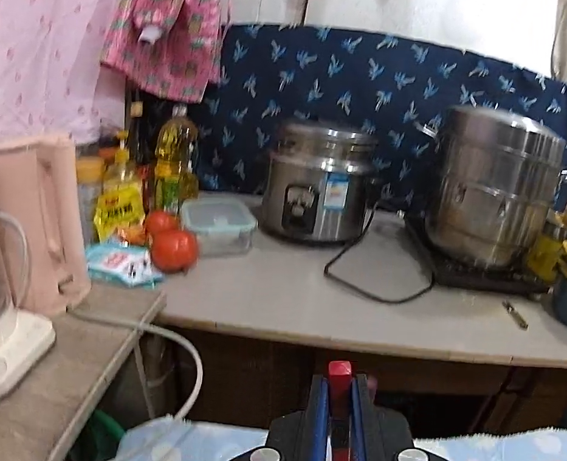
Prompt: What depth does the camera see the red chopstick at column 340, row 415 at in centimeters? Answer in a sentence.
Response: Looking through the camera, the red chopstick at column 340, row 415 is about 10.7 cm away.

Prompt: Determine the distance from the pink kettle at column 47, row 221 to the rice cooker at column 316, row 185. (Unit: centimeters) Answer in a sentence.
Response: The straight-line distance between the pink kettle at column 47, row 221 and the rice cooker at column 316, row 185 is 51.1 cm.

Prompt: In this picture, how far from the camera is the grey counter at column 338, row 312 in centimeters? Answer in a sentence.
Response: From the lens, the grey counter at column 338, row 312 is about 58.7 cm away.

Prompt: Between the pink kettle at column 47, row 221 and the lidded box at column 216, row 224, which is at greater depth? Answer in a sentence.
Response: As for the pink kettle at column 47, row 221 and the lidded box at column 216, row 224, the farther away is the lidded box.

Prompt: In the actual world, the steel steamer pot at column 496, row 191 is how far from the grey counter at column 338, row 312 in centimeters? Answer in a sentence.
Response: The segment joining the steel steamer pot at column 496, row 191 and the grey counter at column 338, row 312 has a length of 37.4 cm.

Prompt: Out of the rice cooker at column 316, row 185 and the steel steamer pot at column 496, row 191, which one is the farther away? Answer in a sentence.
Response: In this photo, of the rice cooker at column 316, row 185 and the steel steamer pot at column 496, row 191, the more distant one is the rice cooker.

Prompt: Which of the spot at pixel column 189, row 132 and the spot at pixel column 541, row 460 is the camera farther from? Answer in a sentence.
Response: Of the spot at pixel column 189, row 132 and the spot at pixel column 541, row 460, the more remote from the camera is the spot at pixel column 189, row 132.

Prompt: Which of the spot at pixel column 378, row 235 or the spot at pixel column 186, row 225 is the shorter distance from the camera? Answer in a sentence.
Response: Of the spot at pixel column 378, row 235 and the spot at pixel column 186, row 225, the shallower in depth is the spot at pixel column 186, row 225.

